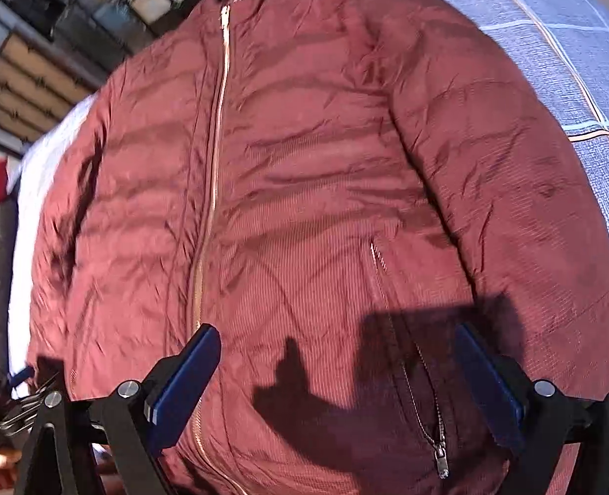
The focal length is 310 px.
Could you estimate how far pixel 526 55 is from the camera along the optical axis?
222 mm

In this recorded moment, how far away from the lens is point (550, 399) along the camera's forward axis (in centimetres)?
5.6

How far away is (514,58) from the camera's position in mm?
227

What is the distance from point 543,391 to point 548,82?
327 millimetres

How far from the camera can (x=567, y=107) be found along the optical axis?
20.1 centimetres

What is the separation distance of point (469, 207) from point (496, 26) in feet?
0.912

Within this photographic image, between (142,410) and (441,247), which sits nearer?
(142,410)

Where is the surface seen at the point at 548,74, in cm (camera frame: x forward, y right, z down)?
(21.1, 26.2, -19.1)

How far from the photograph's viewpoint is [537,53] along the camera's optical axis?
0.712ft

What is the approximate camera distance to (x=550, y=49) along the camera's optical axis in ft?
0.694

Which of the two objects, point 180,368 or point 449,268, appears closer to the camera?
point 180,368

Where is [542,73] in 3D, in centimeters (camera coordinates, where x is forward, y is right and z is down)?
(21.4, 25.4, -19.1)

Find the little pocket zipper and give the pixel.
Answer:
[442, 463]

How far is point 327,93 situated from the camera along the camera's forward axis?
22.9 centimetres

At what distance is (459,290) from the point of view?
0.171m

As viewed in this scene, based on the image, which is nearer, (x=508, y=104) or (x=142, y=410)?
(x=142, y=410)

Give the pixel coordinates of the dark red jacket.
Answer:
[316, 196]

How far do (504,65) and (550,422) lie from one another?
0.252m

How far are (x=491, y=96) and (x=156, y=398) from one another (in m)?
0.254
